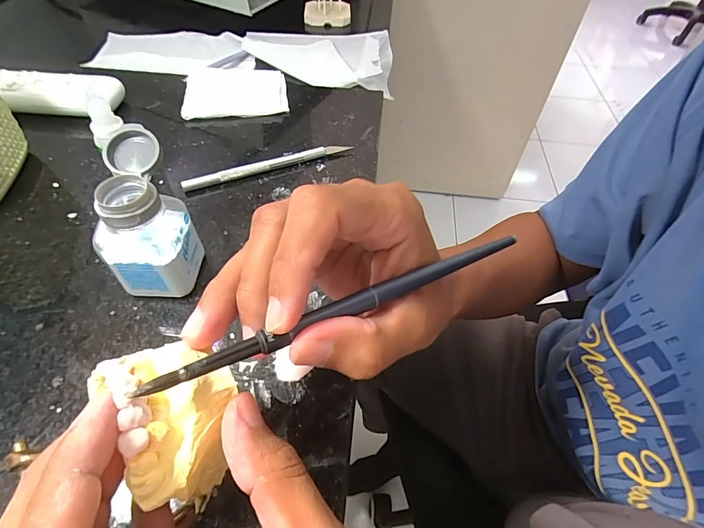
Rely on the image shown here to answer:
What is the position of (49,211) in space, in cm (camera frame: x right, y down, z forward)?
(-21.7, -3.8, 27.5)

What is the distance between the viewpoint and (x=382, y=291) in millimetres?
152

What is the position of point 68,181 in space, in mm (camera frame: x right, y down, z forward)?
(-219, -64, 297)

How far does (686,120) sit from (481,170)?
45.62 inches

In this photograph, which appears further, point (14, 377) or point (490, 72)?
point (490, 72)

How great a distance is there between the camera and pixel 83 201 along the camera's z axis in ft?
0.933

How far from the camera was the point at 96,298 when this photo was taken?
0.233 m

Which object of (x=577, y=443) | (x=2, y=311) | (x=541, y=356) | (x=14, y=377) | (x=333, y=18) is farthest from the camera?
(x=333, y=18)

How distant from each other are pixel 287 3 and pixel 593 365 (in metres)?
0.582

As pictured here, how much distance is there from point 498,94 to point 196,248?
1152mm

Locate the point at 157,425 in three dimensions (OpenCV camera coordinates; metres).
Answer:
(-0.059, 0.049, 0.117)

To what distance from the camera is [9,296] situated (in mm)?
233

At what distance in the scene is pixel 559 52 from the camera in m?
1.052

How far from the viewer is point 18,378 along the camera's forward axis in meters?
0.202

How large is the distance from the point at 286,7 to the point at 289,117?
0.972 feet

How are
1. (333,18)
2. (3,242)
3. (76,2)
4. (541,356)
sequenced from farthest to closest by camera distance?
(76,2) → (333,18) → (541,356) → (3,242)

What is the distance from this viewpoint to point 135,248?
0.721ft

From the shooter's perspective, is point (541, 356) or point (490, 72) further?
point (490, 72)

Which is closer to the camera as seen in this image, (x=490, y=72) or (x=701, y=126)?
(x=701, y=126)

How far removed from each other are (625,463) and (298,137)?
0.352m

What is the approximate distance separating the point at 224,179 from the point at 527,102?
113.4 cm

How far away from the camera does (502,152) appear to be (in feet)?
4.194

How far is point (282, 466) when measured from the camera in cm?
11.9
